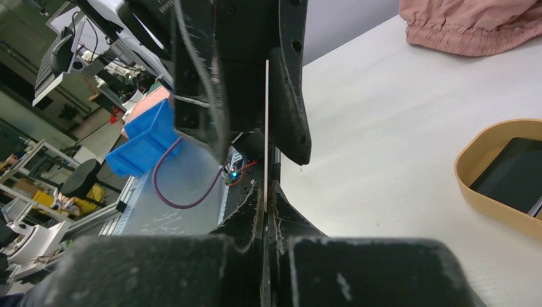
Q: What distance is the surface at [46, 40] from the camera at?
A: Roughly 4239 millimetres
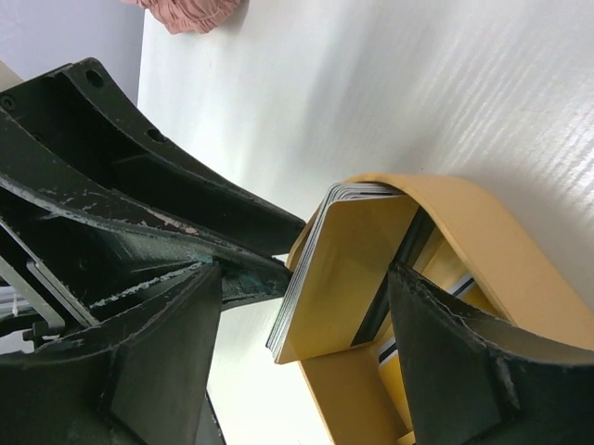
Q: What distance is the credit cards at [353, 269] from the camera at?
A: Roughly 152 millimetres
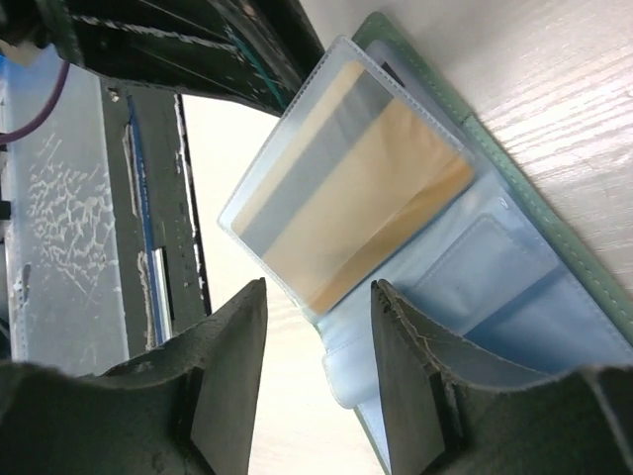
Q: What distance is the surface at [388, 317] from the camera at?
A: Roughly 106 millimetres
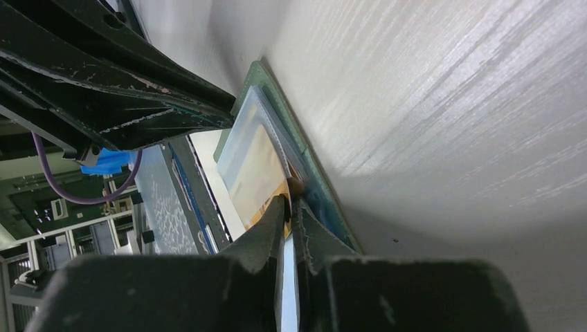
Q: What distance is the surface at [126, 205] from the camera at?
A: Roughly 4457 millimetres
